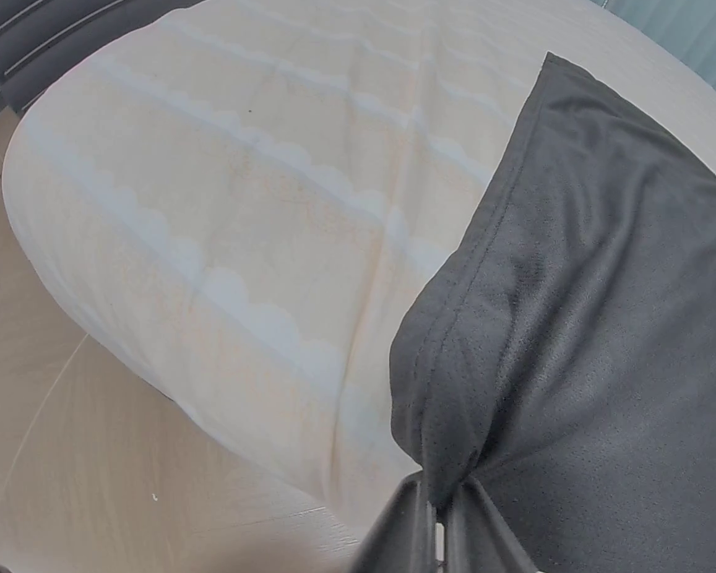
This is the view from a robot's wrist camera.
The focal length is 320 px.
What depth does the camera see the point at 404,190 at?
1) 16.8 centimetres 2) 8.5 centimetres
1) 16.8 centimetres
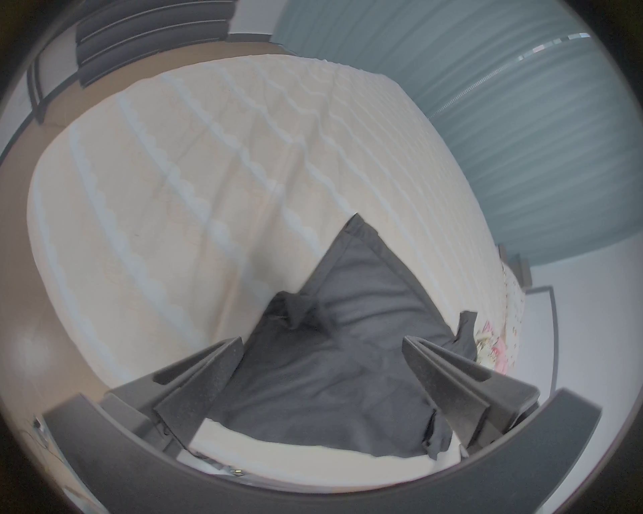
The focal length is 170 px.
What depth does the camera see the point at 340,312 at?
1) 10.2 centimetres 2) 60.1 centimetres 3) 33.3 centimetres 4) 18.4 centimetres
4) 18.4 centimetres
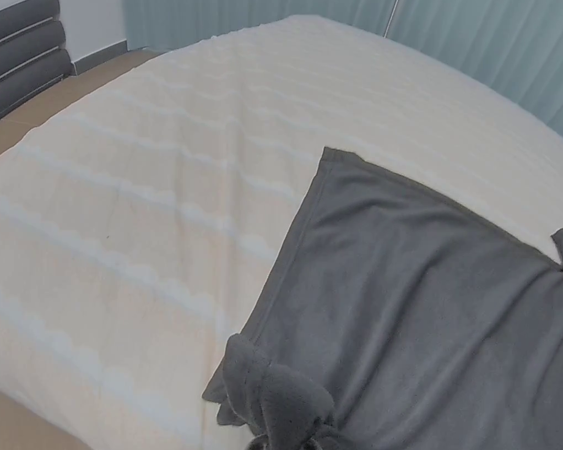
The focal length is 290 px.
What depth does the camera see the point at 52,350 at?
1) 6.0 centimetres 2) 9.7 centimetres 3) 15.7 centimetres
3) 15.7 centimetres
